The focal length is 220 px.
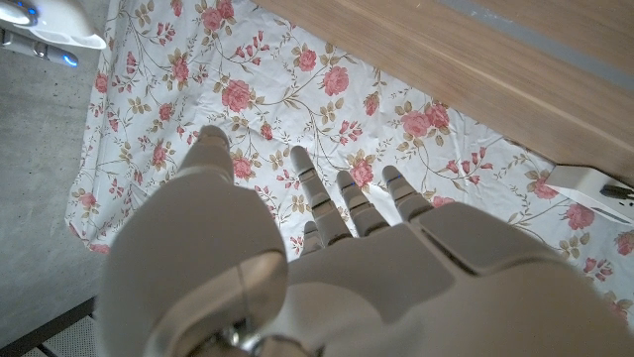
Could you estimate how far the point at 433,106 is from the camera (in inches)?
19.30

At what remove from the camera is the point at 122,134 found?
72.6 centimetres

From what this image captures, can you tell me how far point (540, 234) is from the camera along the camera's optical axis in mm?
475

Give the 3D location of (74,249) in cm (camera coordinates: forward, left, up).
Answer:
(104.5, 112.3, -28.6)

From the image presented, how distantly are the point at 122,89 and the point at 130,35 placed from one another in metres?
0.151

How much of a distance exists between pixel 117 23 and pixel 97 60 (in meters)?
0.166

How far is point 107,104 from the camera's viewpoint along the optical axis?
0.717 m

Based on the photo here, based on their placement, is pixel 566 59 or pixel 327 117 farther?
pixel 327 117

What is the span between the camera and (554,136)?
370 mm

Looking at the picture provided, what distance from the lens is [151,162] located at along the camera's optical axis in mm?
710

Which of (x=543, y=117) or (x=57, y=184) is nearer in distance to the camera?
(x=543, y=117)

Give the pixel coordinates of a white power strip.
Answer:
[594,183]

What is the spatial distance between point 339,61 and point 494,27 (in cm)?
32.9

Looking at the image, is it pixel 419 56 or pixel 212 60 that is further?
pixel 212 60

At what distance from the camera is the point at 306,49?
540mm

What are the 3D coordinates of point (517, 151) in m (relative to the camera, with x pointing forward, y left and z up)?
(0.471, -0.440, 0.064)

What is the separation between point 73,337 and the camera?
3.695 ft

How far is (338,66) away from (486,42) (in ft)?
1.028
